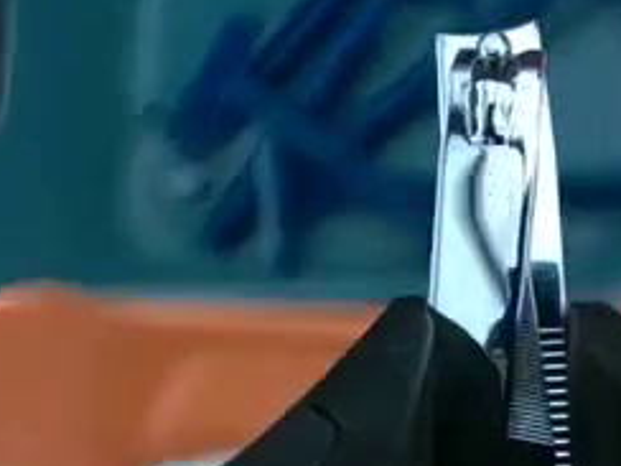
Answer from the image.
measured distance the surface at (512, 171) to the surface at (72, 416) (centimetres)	17.8
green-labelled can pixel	not in this picture
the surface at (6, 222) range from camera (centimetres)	24.1
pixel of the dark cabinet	not in view
